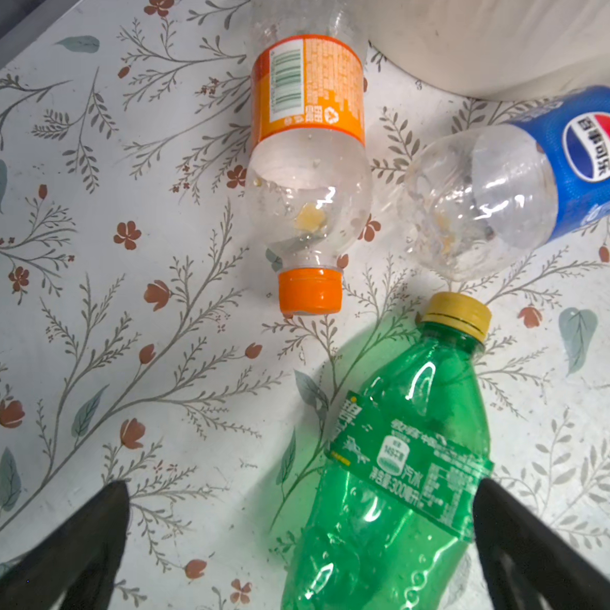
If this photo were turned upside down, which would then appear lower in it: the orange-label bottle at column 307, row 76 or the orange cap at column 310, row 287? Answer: the orange-label bottle
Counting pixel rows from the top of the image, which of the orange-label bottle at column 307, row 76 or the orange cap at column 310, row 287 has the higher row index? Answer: the orange cap
